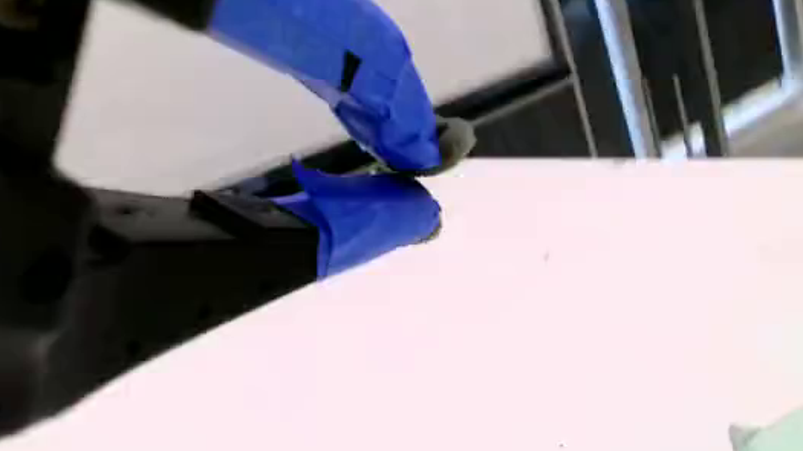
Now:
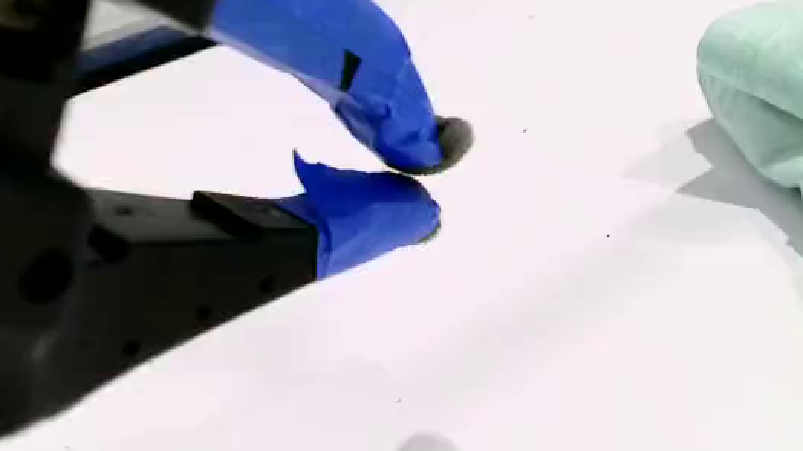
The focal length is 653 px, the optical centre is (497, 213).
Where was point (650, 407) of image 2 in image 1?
out of view
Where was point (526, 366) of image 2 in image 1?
out of view
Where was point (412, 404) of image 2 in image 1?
out of view
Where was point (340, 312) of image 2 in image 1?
out of view
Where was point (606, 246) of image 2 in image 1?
out of view
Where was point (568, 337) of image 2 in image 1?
out of view
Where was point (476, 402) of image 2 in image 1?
out of view
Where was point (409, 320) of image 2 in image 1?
out of view
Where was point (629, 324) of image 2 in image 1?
out of view
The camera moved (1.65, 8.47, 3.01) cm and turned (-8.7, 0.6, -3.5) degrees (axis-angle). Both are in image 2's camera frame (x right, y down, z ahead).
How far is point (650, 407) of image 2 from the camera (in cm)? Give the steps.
Same point in image 1: out of view, so can't triangulate
Estimated depth ≈ 13.0 cm
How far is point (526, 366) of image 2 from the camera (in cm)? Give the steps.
Same point in image 1: out of view, so can't triangulate
Estimated depth ≈ 15.0 cm
